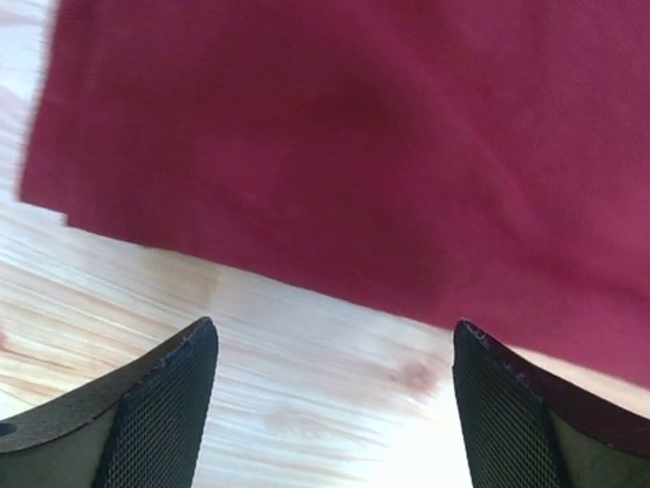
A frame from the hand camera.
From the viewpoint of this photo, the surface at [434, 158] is 0.150 m away.
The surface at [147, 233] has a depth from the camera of 0.146 m.
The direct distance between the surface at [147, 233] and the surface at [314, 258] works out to 0.047 m.
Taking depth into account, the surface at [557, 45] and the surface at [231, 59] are 0.086 m apart.
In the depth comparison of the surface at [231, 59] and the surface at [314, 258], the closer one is the surface at [231, 59].
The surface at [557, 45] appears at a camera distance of 0.142 m.
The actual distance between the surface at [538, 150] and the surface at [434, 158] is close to 0.032 m.
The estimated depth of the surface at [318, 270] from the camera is 0.158 m.
